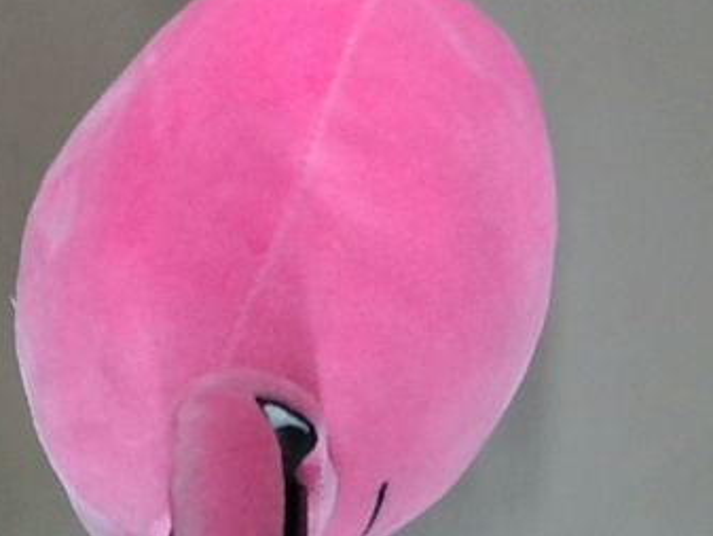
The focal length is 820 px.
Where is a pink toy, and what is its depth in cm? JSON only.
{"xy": [297, 215], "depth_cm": 17.4}
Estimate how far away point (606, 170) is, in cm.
53.7
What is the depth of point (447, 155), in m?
0.191
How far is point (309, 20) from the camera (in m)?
0.197
